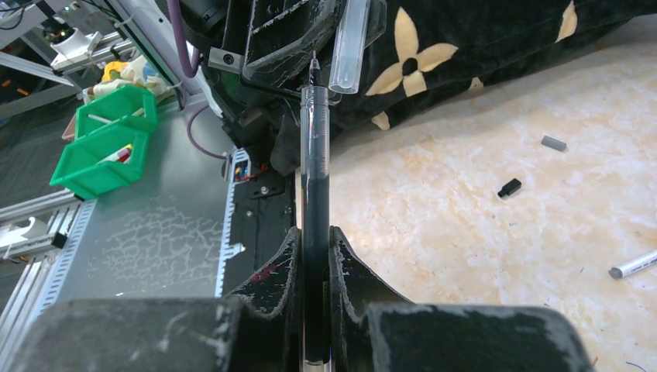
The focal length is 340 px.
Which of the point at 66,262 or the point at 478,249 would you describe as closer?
the point at 478,249

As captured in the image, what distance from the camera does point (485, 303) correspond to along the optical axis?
1.339 feet

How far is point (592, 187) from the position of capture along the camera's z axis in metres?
0.446

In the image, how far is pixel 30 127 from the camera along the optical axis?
9.491ft

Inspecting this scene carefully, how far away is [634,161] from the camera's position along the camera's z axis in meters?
0.449

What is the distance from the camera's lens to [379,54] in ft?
1.661

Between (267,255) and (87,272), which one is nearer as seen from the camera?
(267,255)

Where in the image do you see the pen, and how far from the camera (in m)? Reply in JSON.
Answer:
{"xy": [314, 155], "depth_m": 0.114}

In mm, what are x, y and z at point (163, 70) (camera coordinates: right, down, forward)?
(-410, -291, 823)

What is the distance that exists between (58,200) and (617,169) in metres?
1.058

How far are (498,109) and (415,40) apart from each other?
0.194 meters

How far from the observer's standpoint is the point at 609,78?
0.533 metres

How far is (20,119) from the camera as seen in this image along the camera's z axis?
120.34 inches

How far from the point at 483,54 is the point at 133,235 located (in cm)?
69.3

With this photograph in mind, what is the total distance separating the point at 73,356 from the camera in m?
0.031

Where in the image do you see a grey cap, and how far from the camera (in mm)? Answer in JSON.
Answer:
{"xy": [553, 142], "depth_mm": 492}

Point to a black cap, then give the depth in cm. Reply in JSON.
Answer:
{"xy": [509, 187], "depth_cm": 47.4}

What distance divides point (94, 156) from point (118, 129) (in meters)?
0.100

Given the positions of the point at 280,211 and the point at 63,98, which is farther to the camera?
the point at 63,98

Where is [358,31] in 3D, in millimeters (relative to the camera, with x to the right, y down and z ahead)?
(11, -56, 119)
